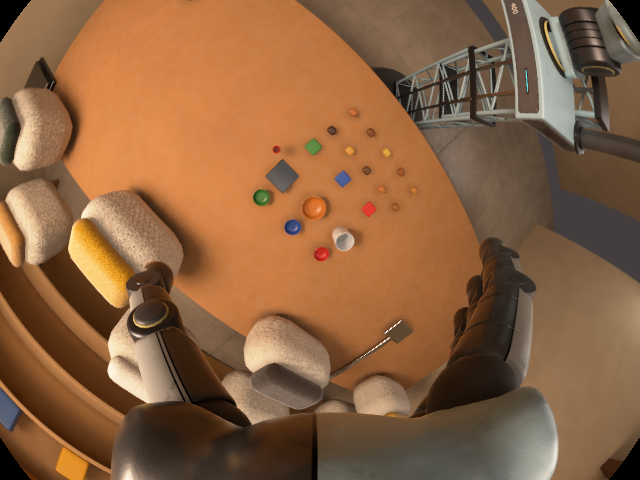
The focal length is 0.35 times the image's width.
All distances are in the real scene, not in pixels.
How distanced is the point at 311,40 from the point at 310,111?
1.085ft

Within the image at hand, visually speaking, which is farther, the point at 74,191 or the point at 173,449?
the point at 74,191

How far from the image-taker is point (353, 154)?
0.88 m

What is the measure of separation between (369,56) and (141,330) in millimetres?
2012

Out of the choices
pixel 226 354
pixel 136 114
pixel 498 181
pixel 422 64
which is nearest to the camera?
pixel 136 114

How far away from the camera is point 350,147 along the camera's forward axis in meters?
0.85

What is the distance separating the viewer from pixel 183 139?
0.76 m

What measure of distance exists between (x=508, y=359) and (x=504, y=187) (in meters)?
2.87

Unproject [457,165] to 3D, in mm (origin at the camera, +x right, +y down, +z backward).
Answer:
(1291, -700, -1778)

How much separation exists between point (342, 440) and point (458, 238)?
1345mm

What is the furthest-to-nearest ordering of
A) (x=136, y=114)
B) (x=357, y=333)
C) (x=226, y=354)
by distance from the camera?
(x=226, y=354) > (x=357, y=333) > (x=136, y=114)

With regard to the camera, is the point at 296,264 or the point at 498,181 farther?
the point at 498,181

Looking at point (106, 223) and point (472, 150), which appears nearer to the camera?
point (106, 223)

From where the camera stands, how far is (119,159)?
28.37 inches

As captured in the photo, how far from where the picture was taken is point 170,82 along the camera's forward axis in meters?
0.65

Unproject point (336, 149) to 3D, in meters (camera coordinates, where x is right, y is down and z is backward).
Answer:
(0.067, -0.367, -0.869)

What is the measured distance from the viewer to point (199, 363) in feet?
0.22

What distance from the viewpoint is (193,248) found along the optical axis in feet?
3.09

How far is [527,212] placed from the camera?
2.13 metres

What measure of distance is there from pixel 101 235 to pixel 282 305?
35.03 inches

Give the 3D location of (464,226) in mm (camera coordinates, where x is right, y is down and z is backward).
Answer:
(812, -76, -1094)

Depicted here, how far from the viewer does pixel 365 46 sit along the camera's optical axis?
4.287 feet

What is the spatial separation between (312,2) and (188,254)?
205.5 cm
